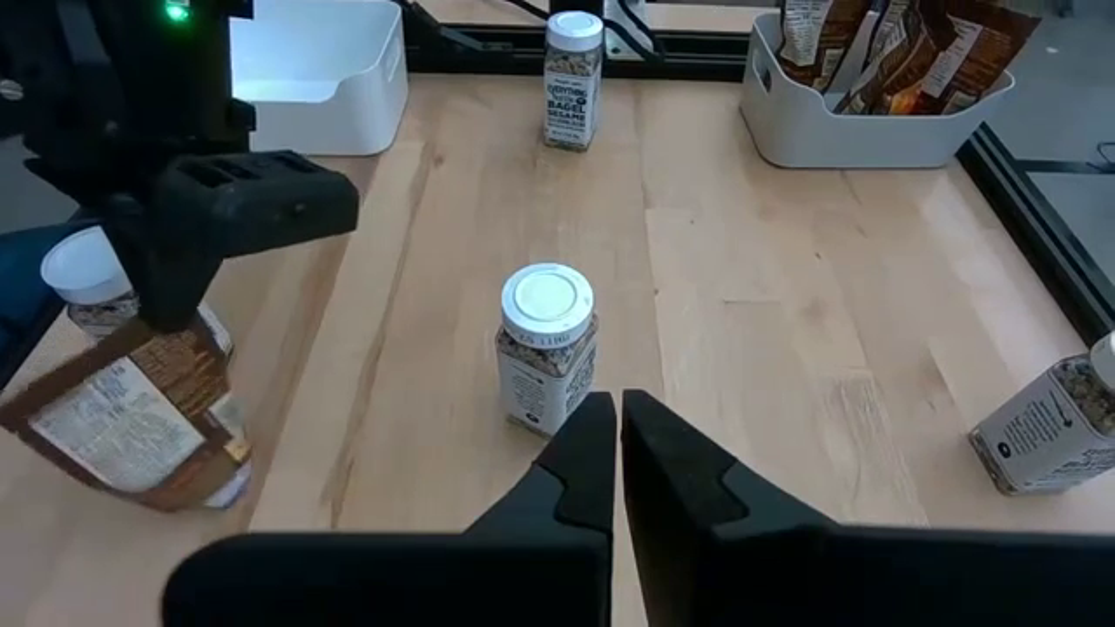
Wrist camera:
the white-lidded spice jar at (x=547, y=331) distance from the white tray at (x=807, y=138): 34.9cm
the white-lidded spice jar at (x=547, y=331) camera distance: 25.7cm
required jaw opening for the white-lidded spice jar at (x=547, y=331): 5.2cm
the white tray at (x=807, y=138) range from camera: 47.9cm
